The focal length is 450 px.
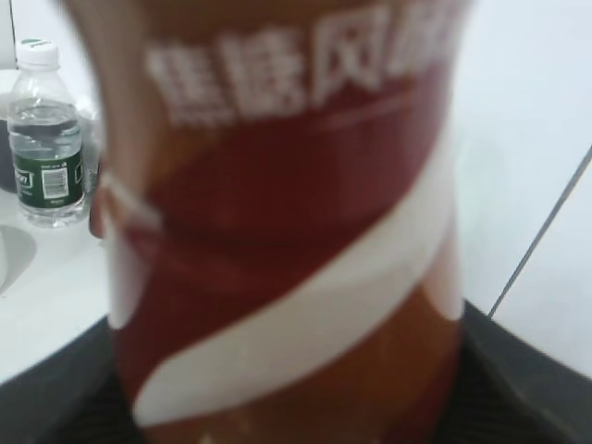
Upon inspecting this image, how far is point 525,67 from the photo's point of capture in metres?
0.37

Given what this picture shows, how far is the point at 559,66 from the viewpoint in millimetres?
360

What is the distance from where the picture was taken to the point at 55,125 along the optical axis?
465 mm

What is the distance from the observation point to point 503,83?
387 mm

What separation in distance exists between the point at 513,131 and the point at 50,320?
0.46 m

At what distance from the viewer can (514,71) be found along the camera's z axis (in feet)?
1.24

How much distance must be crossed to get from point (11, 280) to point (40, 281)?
0.091ft

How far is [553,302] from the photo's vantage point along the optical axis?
45.6 centimetres

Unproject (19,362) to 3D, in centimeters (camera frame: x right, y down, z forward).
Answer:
(-24.2, 13.7, 39.8)

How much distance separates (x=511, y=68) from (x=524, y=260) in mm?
187

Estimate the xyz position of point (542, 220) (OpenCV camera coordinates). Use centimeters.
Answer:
(22.4, 1.4, 42.0)

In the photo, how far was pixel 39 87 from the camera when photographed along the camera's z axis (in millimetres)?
443

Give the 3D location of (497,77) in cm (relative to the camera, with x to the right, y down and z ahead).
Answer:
(16.9, -10.8, 38.8)

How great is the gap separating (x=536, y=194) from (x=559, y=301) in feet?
0.39

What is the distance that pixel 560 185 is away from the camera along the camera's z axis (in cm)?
39.7

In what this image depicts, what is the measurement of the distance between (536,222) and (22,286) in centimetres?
50.9

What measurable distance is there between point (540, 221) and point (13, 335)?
1.625ft

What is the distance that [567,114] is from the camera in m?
0.37
